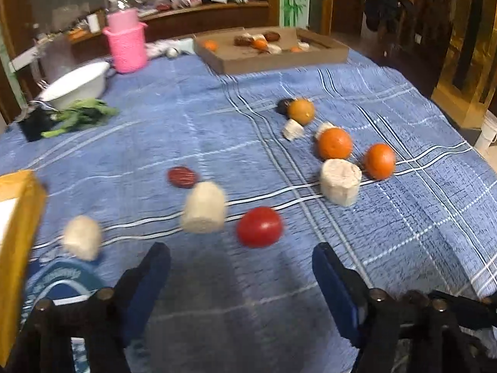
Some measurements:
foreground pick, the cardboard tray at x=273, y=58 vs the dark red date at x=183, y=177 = The dark red date
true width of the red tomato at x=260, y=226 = 3 centimeters
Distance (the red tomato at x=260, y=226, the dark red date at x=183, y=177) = 9 centimeters
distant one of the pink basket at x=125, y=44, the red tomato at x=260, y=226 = The pink basket
